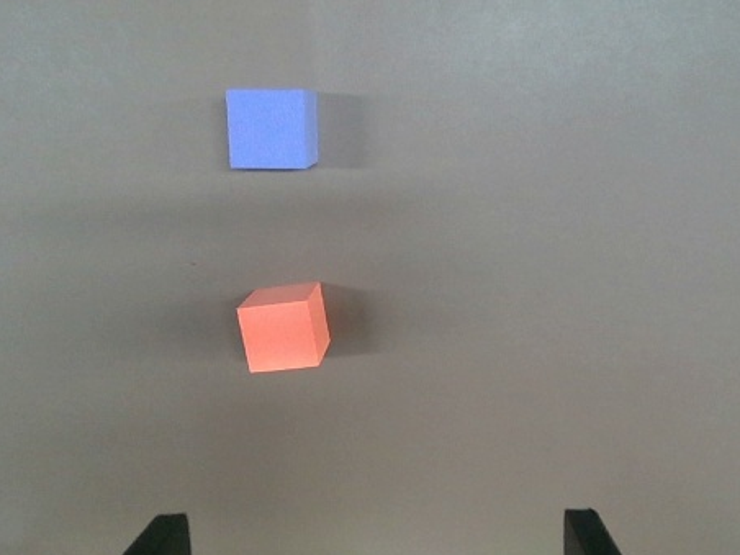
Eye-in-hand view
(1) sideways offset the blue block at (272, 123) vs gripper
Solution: Approximately 0.103 m to the left.
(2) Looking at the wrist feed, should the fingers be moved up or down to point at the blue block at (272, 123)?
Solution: The gripper should go up.
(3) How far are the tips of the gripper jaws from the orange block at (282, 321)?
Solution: About 0.406 m.
